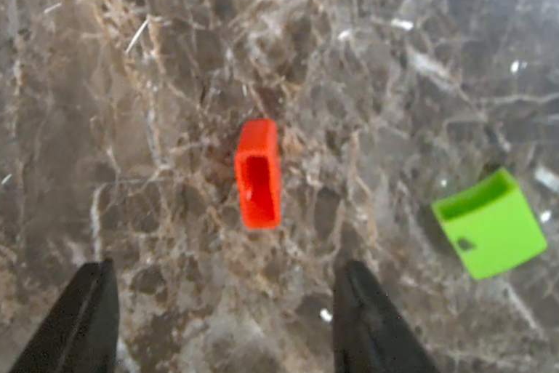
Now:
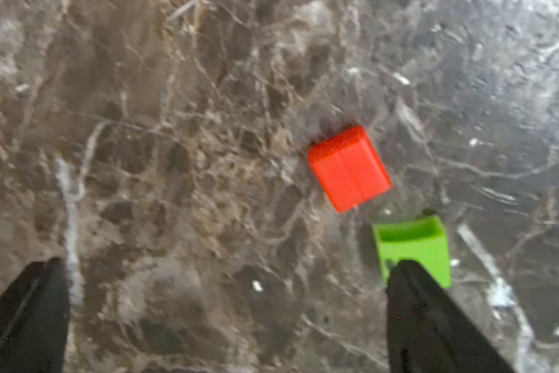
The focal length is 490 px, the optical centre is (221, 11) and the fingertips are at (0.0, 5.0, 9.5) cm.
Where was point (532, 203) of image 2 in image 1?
out of view
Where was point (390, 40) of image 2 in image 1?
out of view
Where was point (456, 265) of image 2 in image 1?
[549, 218]
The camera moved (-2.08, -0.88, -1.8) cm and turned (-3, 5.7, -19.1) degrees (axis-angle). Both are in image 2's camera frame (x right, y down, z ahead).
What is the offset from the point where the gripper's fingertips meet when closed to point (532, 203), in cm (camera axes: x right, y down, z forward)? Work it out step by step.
Same point in image 1: out of view, so can't triangulate
Depth ≈ 13.5 cm
Right of the camera ≈ 8.6 cm
Down from the camera ≈ 5.0 cm
From the fingertips = (right, down, depth) - fingertips = (8.6, 5.0, 13.5) - (0.0, 5.0, 9.5) = (8.6, 0.0, 4.0) cm
Would closing now pinch that exact spot? no
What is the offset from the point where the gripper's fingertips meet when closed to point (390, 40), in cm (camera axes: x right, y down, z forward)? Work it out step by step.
Same point in image 1: out of view, so can't triangulate
Depth ≈ 12.9 cm
Right of the camera = (x - centre x) * depth / focal length = (390 - 221) * 12.9 / 490 = 4.4 cm
Down from the camera = (y - centre y) * depth / focal length = (40 - 11) * 12.9 / 490 = 0.8 cm
From the fingertips = (right, down, depth) - fingertips = (4.4, 0.8, 12.9) - (0.0, 5.0, 9.5) = (4.4, -4.2, 3.4) cm
Would closing now pinch that exact spot? no
